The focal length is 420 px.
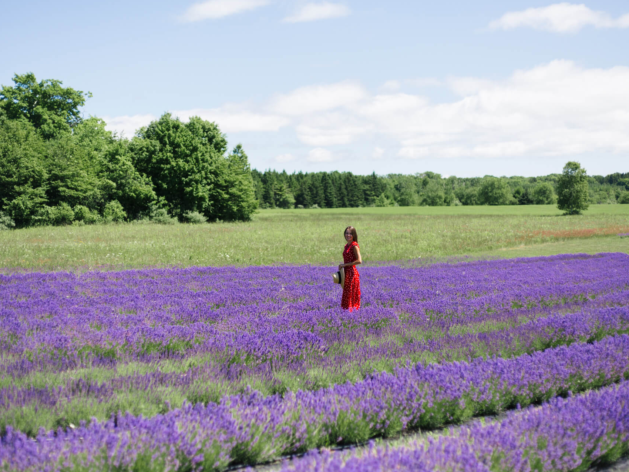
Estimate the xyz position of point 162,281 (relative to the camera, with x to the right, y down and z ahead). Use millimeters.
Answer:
(-3951, 1190, 10954)

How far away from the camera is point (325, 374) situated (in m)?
4.51

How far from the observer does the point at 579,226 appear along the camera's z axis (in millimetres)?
38476

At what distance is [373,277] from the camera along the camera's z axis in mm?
12390

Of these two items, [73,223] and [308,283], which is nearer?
[308,283]

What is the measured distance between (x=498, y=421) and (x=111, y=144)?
48571mm

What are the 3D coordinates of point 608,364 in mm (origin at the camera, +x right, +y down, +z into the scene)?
(3384, 1477, 4787)

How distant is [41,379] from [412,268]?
12.5 meters

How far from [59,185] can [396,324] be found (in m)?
36.0

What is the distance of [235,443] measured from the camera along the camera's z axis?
121 inches

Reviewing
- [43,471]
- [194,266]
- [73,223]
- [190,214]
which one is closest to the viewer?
[43,471]

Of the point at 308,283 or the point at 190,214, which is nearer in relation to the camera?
the point at 308,283

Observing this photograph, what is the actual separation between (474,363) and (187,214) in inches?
1628

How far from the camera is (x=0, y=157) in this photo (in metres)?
30.9

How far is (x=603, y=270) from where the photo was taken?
13432 millimetres

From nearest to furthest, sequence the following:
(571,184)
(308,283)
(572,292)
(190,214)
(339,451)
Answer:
(339,451)
(572,292)
(308,283)
(190,214)
(571,184)

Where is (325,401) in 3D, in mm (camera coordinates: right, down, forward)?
(93, 1457, 3673)

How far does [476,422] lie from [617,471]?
1074 mm

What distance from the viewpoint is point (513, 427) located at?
333 cm

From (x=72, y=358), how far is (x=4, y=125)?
4364 cm

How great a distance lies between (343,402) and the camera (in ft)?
12.1

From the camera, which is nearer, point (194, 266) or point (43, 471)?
point (43, 471)

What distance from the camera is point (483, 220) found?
50.1m
